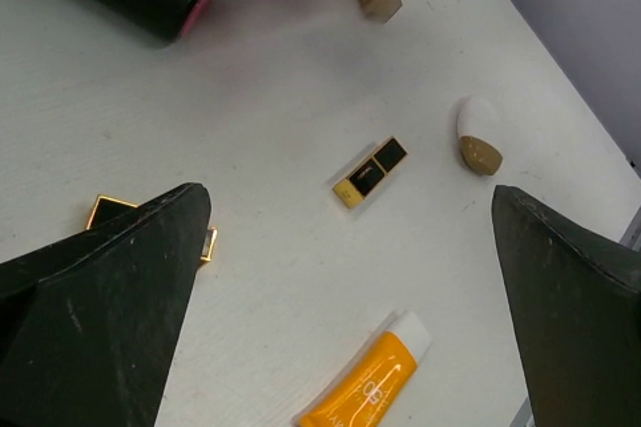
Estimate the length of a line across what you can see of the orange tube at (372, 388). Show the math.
True size: about 3.5 cm
Opposite edges: (353, 369), (390, 405)
Apparent size = sqrt((390 - 353)^2 + (405 - 369)^2) = 52 px
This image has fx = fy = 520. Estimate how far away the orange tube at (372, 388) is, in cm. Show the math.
Depth = focal length * true size / apparent size = 520 * 3.5 / 52 = 35.0 cm
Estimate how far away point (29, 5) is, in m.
0.356
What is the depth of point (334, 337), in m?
0.372
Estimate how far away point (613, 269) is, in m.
0.086
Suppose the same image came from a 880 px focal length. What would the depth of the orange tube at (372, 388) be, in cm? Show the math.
Depth = focal length * true size / apparent size = 880 * 3.5 / 52 = 59.2 cm
